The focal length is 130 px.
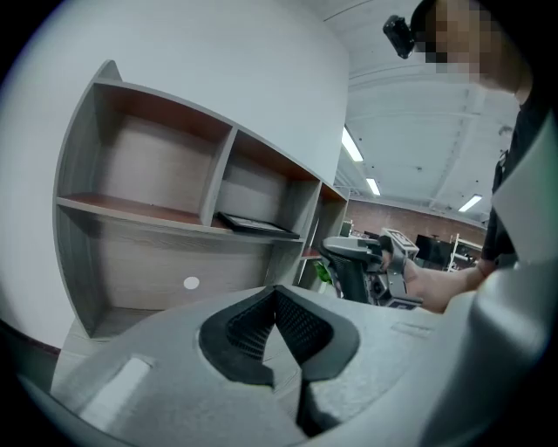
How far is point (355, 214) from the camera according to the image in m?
4.512

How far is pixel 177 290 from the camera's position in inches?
12.99

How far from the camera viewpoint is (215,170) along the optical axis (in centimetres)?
23.8

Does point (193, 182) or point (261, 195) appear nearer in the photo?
point (193, 182)

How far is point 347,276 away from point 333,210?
48.9 cm

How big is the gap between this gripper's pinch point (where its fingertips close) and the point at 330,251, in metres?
0.124

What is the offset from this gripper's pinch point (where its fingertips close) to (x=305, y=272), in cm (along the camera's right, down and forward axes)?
(14.7, 23.0, 58.3)

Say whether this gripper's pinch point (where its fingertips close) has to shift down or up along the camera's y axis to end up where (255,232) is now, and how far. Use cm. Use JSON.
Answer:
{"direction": "up", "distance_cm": 2.8}

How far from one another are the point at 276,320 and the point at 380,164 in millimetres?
3707

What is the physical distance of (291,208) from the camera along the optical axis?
49.9cm

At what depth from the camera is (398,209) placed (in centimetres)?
358.7

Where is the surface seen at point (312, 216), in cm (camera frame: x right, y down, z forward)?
(11.6, -1.9, 42.7)

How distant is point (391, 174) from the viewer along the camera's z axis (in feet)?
8.679

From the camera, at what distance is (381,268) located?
17.0 centimetres

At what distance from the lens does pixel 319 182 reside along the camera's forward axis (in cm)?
41.8

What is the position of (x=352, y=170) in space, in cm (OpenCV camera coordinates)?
(209.2, -142.1, 324.8)

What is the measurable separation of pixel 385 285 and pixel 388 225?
5143 mm

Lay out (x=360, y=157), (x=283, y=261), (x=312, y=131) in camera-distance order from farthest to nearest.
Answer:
(x=360, y=157)
(x=312, y=131)
(x=283, y=261)

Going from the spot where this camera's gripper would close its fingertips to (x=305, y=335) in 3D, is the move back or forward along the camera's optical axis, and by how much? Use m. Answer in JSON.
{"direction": "back", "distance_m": 0.043}

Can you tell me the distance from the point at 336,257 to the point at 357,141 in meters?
2.943

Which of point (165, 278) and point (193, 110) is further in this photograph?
point (165, 278)

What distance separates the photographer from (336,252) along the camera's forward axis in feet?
0.658

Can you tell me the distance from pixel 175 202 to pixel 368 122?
8.716 ft

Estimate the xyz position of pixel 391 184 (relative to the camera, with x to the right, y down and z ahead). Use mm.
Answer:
(3355, -1087, 3078)

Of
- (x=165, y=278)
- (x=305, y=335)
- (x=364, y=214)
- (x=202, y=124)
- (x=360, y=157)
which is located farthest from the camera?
(x=364, y=214)

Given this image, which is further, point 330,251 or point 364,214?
point 364,214

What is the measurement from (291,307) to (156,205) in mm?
374
